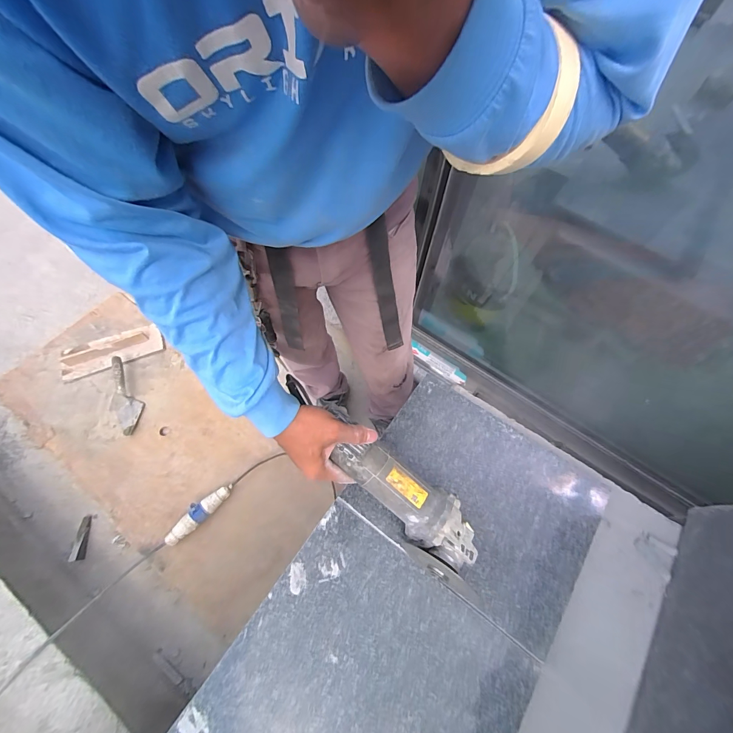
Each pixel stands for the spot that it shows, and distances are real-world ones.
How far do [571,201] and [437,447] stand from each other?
760 millimetres

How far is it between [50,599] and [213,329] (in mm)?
1079

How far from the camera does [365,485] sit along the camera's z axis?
42.7 centimetres

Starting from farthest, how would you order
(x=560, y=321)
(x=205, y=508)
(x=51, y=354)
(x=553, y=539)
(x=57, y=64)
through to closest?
1. (x=51, y=354)
2. (x=205, y=508)
3. (x=560, y=321)
4. (x=553, y=539)
5. (x=57, y=64)

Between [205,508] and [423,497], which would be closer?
[423,497]

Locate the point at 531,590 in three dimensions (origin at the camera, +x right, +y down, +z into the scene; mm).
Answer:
(224, 305, 467)

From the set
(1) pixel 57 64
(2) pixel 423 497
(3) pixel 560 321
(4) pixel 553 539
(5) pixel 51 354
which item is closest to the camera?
(1) pixel 57 64

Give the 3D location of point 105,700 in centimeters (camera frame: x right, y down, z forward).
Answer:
(-57.1, 73.1, 75.0)

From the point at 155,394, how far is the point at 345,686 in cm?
110.7

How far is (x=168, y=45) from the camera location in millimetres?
178

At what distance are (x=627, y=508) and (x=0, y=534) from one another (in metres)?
1.568

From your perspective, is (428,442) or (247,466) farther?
(247,466)

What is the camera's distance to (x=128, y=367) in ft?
3.981

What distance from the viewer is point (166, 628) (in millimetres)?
955

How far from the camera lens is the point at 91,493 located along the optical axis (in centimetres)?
108.1

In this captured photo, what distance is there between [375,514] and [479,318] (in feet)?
2.827

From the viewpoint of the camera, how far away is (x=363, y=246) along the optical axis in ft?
1.584

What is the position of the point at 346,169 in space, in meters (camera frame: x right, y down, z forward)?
(-0.017, -0.163, 0.283)

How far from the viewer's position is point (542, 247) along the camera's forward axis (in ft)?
2.931

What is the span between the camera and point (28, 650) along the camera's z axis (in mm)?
768

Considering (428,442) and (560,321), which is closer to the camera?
(428,442)

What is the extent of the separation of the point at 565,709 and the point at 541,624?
0.400ft

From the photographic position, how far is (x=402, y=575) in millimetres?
467
